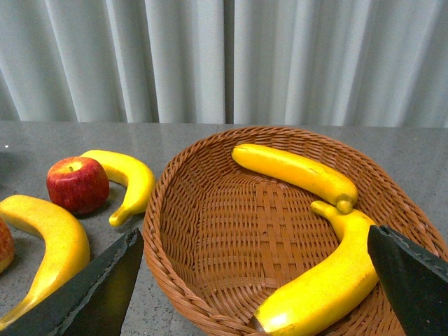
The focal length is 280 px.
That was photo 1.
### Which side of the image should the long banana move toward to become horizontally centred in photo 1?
right

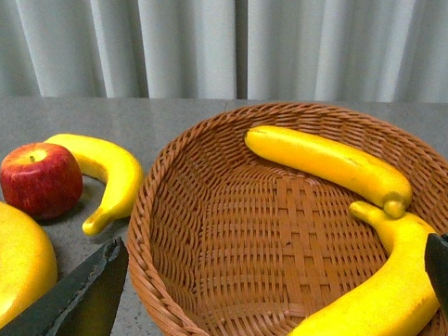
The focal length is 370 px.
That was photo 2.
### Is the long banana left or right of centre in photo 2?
left

